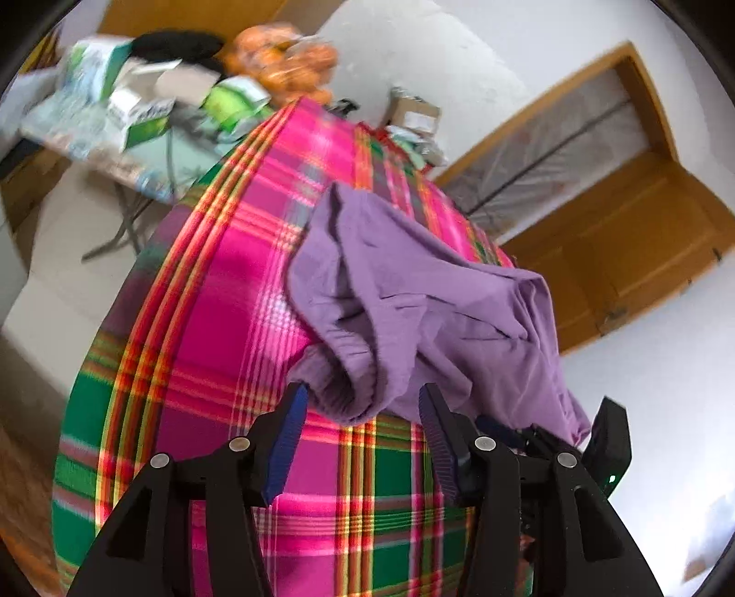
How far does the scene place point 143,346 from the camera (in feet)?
0.40

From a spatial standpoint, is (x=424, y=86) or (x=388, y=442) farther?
(x=424, y=86)

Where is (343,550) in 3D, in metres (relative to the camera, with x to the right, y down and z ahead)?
(-0.014, 0.152, 0.136)

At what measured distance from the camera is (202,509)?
0.10 metres

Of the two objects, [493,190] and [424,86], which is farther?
[493,190]

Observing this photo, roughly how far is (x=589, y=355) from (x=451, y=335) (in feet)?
4.92

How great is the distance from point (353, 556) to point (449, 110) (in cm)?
151.0

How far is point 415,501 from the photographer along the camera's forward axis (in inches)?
7.36

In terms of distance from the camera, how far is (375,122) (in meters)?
1.15

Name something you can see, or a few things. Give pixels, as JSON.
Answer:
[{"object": "wooden door", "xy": [643, 257]}, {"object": "cluttered side table", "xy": [115, 124]}]

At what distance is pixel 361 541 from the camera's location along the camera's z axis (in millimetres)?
146

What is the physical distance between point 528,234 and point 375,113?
52.54 inches

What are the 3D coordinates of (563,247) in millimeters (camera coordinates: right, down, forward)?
(1218, -423, 1403)

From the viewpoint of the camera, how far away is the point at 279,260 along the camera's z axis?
207mm

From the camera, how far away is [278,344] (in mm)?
178

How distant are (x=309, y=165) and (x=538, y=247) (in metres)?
1.80

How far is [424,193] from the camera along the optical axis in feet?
1.55

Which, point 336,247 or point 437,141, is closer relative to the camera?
point 336,247
